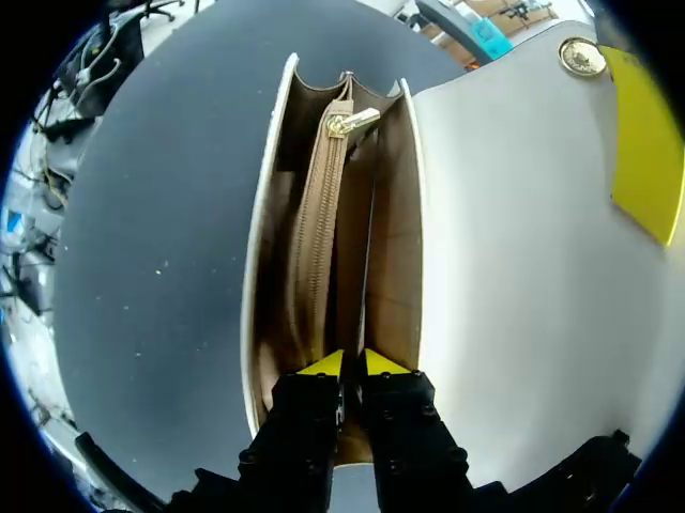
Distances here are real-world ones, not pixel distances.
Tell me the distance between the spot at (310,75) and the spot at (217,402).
34.5 centimetres

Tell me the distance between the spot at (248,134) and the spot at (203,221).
8.7 centimetres

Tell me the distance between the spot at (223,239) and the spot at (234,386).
12.1 centimetres

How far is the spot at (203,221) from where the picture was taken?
14.6 centimetres

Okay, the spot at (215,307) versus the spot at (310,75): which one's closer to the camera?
the spot at (215,307)

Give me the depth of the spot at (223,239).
15.4 centimetres

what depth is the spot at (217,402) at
14.2 centimetres

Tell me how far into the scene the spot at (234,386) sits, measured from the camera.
15.1 centimetres

